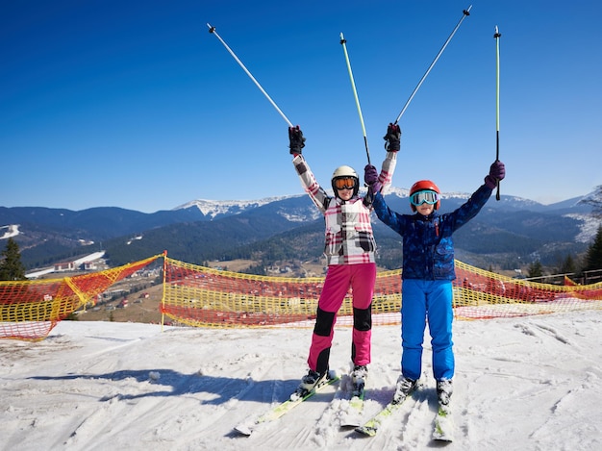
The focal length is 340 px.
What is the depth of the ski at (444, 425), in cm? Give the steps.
Opposite edges: (444, 404), (442, 441)
True span ≈ 31.4 cm
Span in the image = √((444 - 442)² + (441 - 404)²) = 37 px
Depth = focal length · true span / span in the image = 340 · 31.4 / 37 = 288.5 cm
